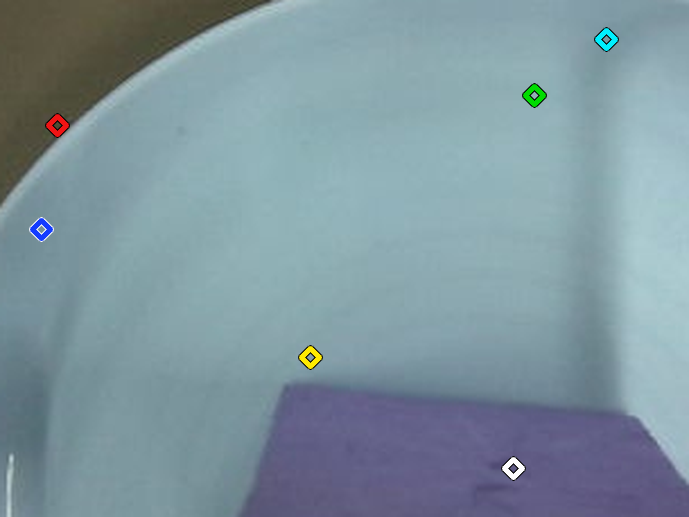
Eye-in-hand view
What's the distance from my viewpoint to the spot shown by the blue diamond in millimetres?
175
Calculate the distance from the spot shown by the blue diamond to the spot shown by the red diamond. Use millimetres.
19
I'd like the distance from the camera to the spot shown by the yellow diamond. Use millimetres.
178
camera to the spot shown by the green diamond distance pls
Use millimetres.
168
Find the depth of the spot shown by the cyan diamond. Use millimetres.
163
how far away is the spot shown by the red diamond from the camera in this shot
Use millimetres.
180
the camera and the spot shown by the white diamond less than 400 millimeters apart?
yes
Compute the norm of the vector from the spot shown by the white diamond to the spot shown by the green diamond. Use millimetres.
59
